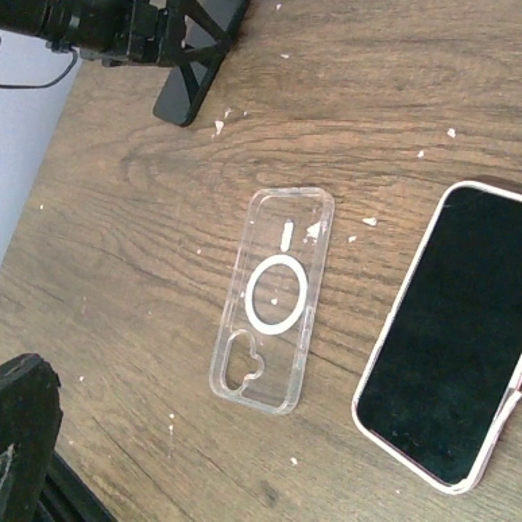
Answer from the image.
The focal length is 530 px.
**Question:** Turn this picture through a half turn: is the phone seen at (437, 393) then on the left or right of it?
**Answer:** left

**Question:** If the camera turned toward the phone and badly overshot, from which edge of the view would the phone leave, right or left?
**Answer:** left

